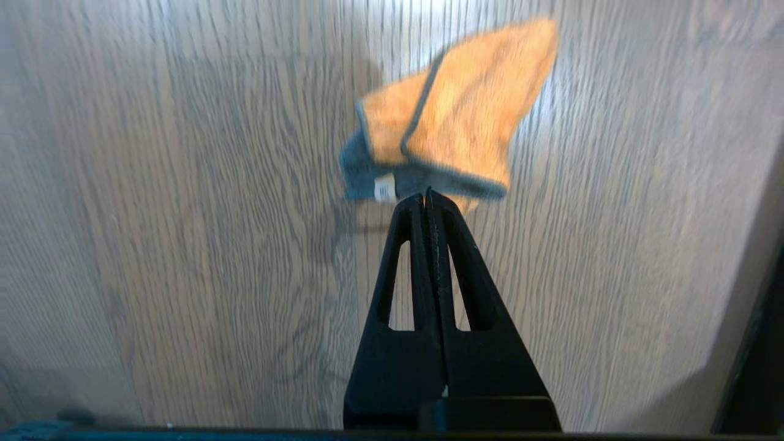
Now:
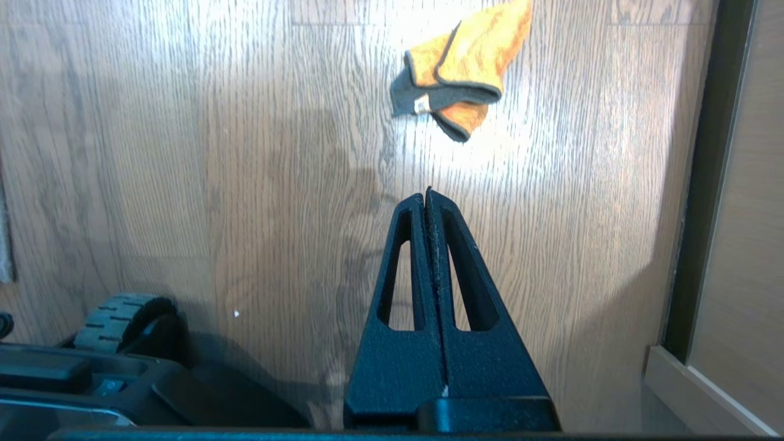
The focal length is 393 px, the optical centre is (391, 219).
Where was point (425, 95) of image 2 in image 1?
[389, 176]
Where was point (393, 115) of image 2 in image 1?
[347, 194]
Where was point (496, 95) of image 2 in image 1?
[496, 195]
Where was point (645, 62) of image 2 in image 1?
[734, 103]
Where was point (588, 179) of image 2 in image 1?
[629, 267]
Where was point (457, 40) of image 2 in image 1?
[437, 90]
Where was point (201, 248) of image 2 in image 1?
[110, 359]
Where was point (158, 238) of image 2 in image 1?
[53, 348]
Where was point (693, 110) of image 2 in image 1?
out of view
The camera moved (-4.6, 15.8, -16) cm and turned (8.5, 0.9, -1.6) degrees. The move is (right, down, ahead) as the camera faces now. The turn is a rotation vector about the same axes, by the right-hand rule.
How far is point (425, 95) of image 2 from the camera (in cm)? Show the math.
In image 1: (389, 176)
Lens distortion: small
Corrected for the turn = (389, 176) rotated by (-8.5, -0.9, 1.6) degrees = (383, 234)
Disparity in y = 234 - 95 = 139 px
Pixels from centre = 234 - 219 = 15 px
Depth = (focal length × move down - pixels from centre × move ahead) / disparity = (393 × 15.8 - 15 × (-16)) / 139 = (6209.4 - (-240)) / 139 = 6449.4 / 139 = 46.4 cm
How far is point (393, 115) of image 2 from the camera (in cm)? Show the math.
In image 1: (347, 194)
Lens distortion: small
Corrected for the turn = (347, 194) rotated by (-8.5, -0.9, 1.6) degrees = (341, 251)
Disparity in y = 251 - 115 = 136 px
Pixels from centre = 251 - 219 = 32 px
Depth = (focal length × move down - pixels from centre × move ahead) / disparity = (393 × 15.8 - 32 × (-16)) / 136 = (6209.4 - (-512)) / 136 = 6721.4 / 136 = 49.4 cm
